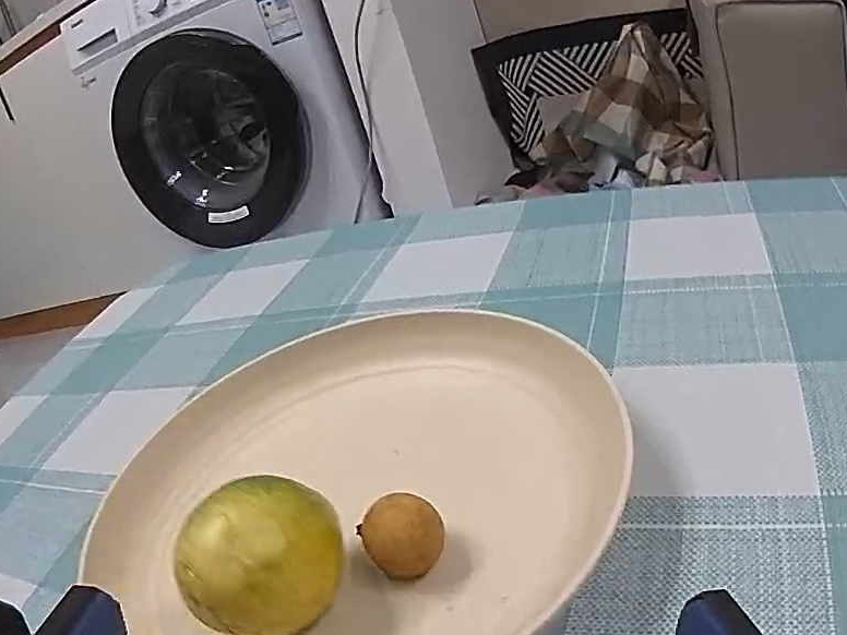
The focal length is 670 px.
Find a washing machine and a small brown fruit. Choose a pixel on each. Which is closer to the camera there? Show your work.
Washing machine: pixel (178, 69), depth ~ 119.1 cm
Small brown fruit: pixel (402, 532), depth ~ 19.4 cm
Compare the depths: 19.4 < 119.1
Answer: small brown fruit
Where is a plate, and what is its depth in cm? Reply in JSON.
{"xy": [499, 419], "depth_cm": 24.8}
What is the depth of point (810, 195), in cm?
33.1
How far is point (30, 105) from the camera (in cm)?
141.7
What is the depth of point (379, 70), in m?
1.123
